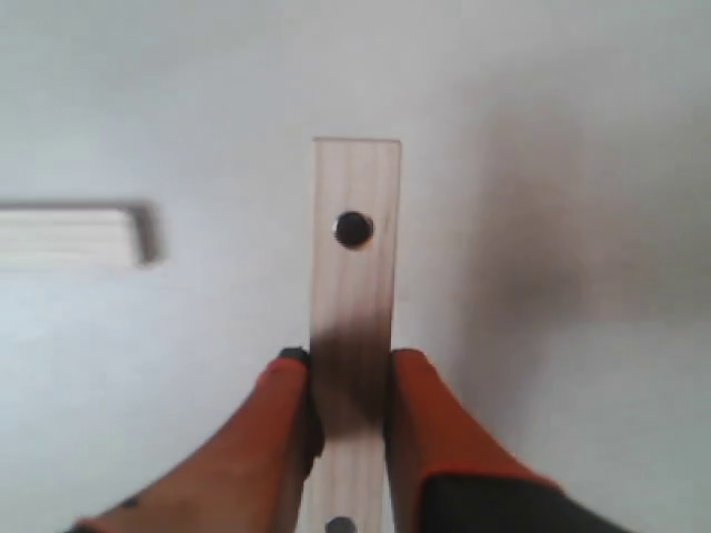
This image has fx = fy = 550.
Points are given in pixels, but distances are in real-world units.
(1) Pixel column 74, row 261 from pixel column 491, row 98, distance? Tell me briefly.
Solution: Close to 13.4 centimetres.
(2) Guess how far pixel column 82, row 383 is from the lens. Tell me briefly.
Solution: Its depth is about 18.5 centimetres.
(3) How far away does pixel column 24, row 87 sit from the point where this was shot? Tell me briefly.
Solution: 16.2 centimetres or so.
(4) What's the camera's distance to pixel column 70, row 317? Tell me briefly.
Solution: That's 18.0 centimetres.
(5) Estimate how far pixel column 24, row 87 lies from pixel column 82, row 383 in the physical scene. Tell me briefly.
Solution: About 9.6 centimetres, straight-line.
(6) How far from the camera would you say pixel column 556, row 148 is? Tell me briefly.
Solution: Roughly 14.8 centimetres.
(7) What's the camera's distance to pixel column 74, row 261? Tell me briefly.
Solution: Approximately 17.3 centimetres.
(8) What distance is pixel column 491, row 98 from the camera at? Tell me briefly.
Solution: I'd say 14.7 centimetres.
